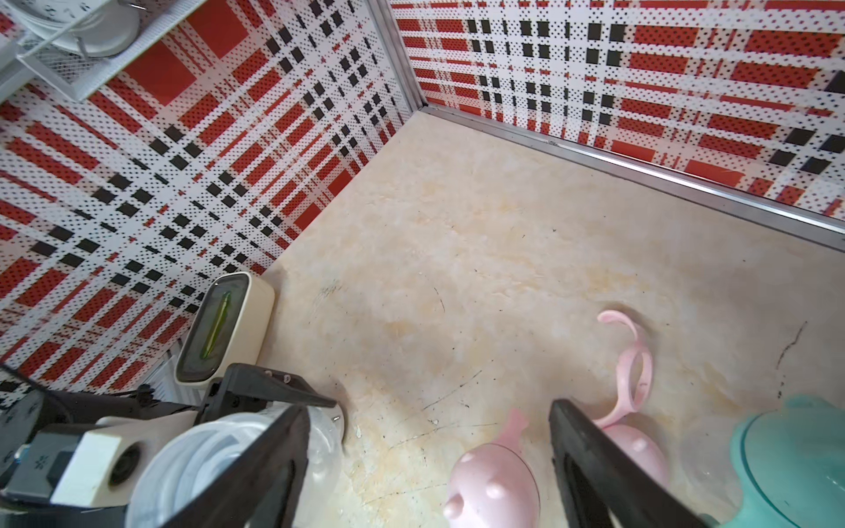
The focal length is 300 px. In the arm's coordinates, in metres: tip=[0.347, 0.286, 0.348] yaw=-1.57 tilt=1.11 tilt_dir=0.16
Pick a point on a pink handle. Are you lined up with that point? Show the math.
Pink handle: pixel (629, 404)
Where the gripper would land if it went straight down: (495, 462)
Error right in the picture ≈ 0.136 m
Error up in the picture ≈ 0.057 m
Picture right, in the arm's axes = (cos(yaw), sin(yaw)) = (cos(-1.57), sin(-1.57)) = (0.001, -1.000)
Picture up, in the arm's axes = (-sin(yaw), cos(yaw)) = (1.000, 0.001)
Move = error right × picture right + error up × picture up = 0.136 × (0.001, -1.000) + 0.057 × (1.000, 0.001) = (0.057, -0.136) m
Goal = tip + move = (0.347, 0.286) + (0.057, -0.136) = (0.404, 0.150) m
Length of the move = √(0.057² + (-0.136)²) = 0.147 m
Lined up (within 0.02 m)? 0.147 ≥ 0.02, so no
